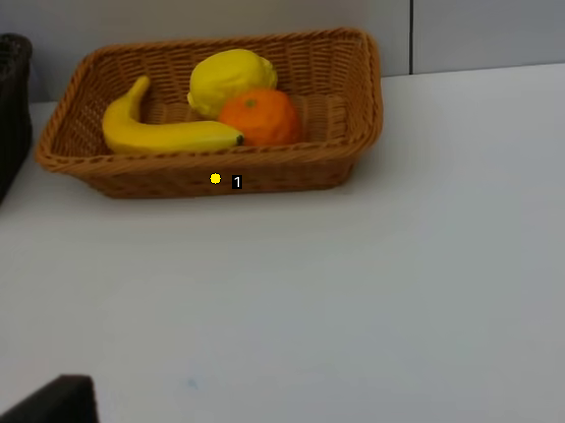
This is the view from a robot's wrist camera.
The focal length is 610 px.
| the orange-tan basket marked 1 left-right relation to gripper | Left |
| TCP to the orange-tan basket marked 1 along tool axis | 16.6in |
